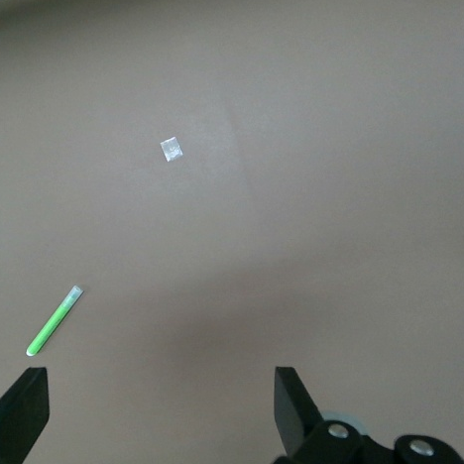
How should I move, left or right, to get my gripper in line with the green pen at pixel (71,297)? Left, I think.
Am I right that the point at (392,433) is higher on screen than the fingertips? No.
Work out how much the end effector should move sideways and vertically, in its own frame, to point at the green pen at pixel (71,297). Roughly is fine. Move 16 centimeters left and 8 centimeters down.
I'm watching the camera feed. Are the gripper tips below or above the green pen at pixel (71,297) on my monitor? In the shot, the gripper tips are below the green pen at pixel (71,297).
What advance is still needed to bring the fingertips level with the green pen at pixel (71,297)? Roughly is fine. Close to 41 centimeters.
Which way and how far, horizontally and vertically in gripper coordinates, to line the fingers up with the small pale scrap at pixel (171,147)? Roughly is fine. Shift 1 centimeter left and 15 centimeters up.
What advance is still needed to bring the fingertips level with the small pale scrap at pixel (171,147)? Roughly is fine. 40 centimeters.
